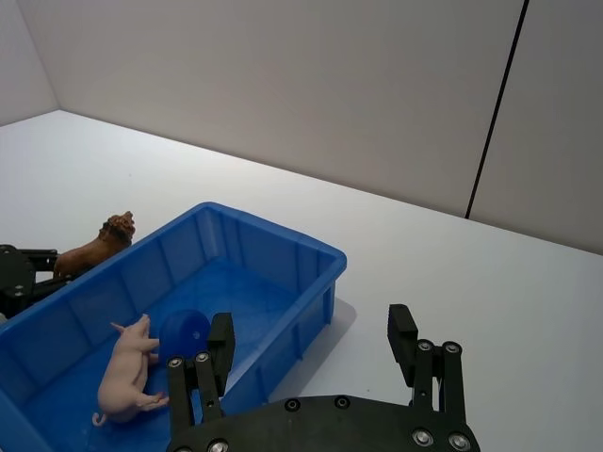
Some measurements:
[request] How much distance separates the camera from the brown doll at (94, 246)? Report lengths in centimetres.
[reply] 38.2 centimetres
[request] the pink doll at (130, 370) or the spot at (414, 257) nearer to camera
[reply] the pink doll at (130, 370)
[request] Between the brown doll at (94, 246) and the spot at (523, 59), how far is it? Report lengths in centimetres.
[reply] 48.2 centimetres
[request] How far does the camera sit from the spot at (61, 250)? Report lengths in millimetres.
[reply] 470 millimetres
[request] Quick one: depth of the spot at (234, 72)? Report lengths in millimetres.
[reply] 583 millimetres
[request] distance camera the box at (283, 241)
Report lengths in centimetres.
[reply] 35.2 centimetres
